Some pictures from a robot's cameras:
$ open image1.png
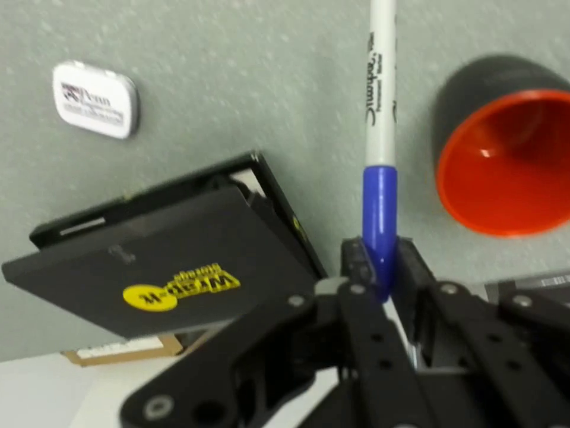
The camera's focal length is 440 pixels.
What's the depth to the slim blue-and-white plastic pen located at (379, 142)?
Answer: 16.6 cm
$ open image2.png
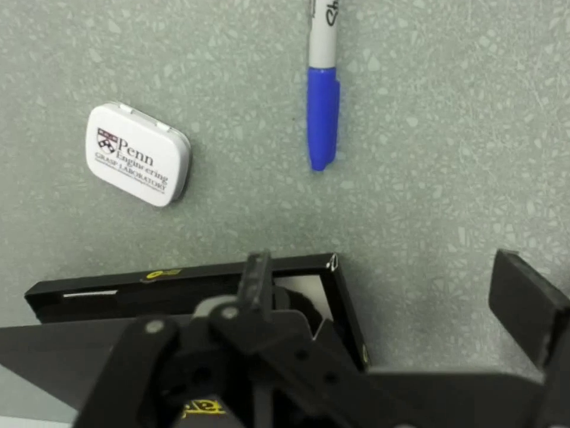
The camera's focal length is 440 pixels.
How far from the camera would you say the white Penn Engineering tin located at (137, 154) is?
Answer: 25.0 cm
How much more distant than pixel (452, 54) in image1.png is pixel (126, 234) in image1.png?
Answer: 6.5 cm
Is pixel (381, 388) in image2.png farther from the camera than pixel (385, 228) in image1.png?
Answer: nope
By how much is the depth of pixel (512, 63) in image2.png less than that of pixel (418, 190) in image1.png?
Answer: 17.1 cm
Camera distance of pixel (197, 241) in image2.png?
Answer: 28.9 cm
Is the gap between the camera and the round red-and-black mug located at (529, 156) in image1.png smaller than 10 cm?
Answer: nope
